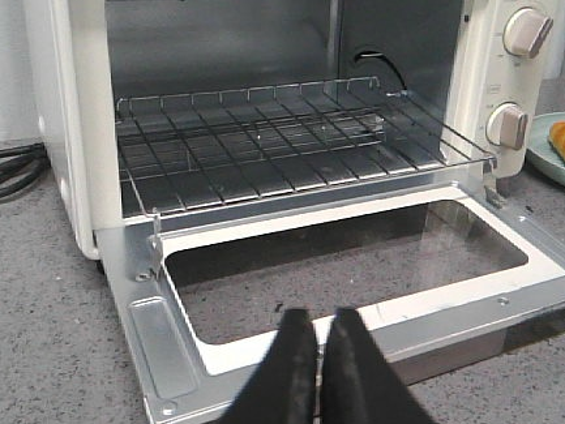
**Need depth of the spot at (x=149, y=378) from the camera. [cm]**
31.3 cm

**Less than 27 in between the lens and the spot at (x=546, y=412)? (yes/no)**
yes

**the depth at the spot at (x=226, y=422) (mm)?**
78 mm

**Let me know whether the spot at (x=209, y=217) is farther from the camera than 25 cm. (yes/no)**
yes

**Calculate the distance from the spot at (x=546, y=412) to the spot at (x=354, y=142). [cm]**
30.1 cm

